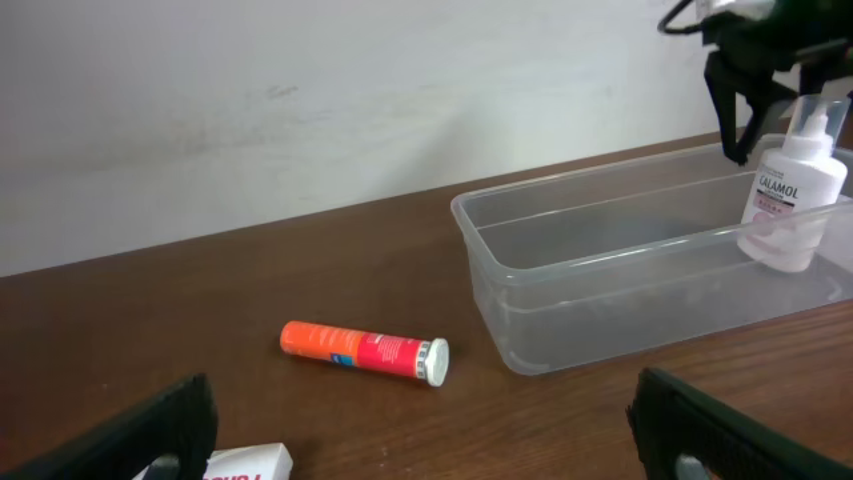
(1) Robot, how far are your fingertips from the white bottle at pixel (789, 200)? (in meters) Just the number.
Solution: 0.382
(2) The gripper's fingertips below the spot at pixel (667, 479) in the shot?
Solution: no
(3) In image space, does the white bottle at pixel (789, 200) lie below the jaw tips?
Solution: no
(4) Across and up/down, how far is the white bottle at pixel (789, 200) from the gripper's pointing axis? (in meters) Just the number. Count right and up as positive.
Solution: [0.287, -0.048]
